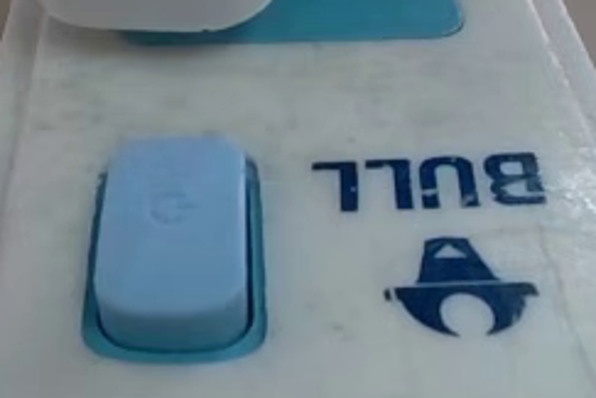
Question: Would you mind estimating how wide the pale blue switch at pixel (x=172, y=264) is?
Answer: I'd put it at 1.1 centimetres.

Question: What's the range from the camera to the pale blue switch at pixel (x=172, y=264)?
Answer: The depth is 6.7 centimetres.

